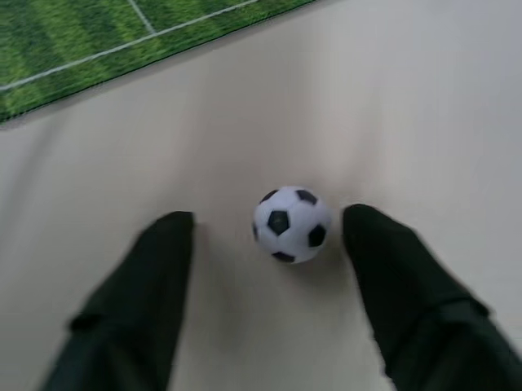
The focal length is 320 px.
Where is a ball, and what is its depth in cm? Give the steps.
Position in the image: (291, 224)
Edges: (261, 201), (322, 247)
Size in pixels = sqrt((322 - 261)^2 + (247 - 201)^2) = 76 px
Real size: about 2.3 cm
Depth = focal length * real size / size in pixels = 320 * 2.3 / 76 = 9.7 cm
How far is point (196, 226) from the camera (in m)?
0.112
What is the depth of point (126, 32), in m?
0.133
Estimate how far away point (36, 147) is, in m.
0.115
